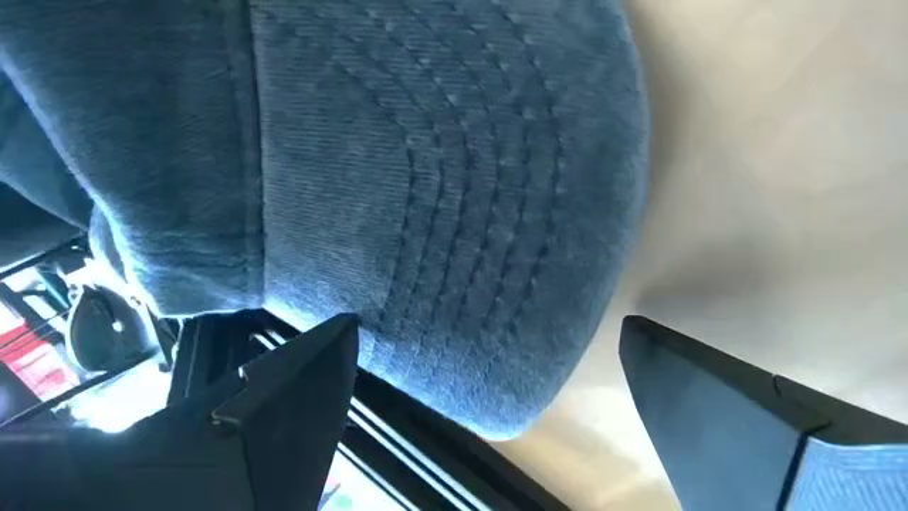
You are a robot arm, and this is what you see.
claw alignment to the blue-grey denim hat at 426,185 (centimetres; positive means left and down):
[1.7, -3.7]
